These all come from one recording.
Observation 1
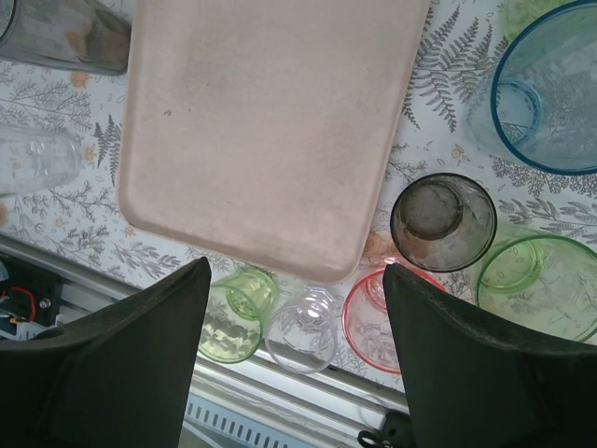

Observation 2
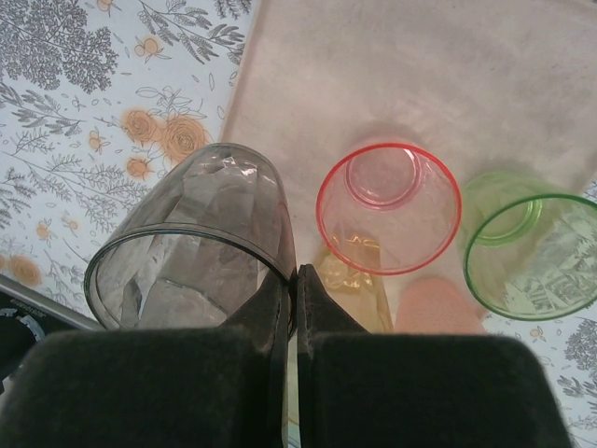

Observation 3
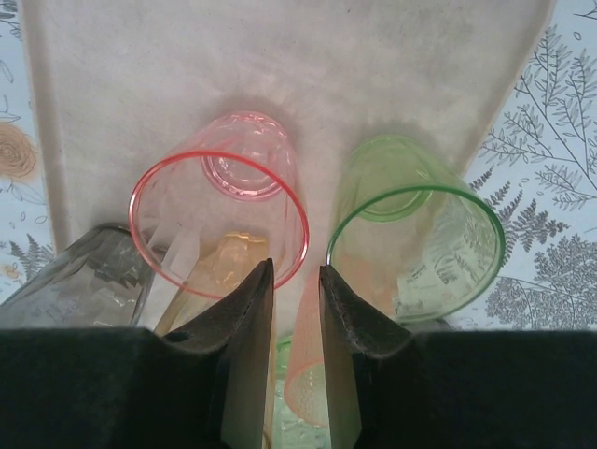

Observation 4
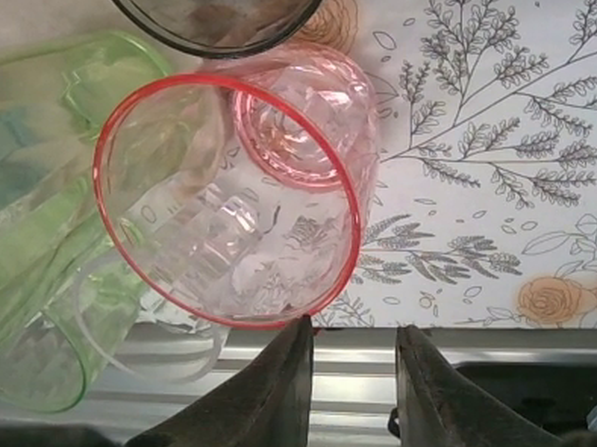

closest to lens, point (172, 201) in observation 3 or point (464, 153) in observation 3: point (464, 153) in observation 3
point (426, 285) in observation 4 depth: 27.6 centimeters
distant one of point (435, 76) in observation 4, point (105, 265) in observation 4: point (105, 265) in observation 4
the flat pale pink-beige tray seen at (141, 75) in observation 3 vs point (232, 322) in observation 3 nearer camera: point (232, 322) in observation 3
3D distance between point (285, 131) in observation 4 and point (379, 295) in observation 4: 9.1 centimeters
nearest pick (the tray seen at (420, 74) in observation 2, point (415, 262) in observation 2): the tray seen at (420, 74) in observation 2
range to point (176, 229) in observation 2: 11.9 centimeters
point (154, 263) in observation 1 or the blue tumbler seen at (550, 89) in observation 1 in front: the blue tumbler seen at (550, 89) in observation 1
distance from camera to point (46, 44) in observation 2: 30.8 centimeters
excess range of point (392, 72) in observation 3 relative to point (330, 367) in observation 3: 11.8 centimeters
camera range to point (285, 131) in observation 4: 26.1 centimeters
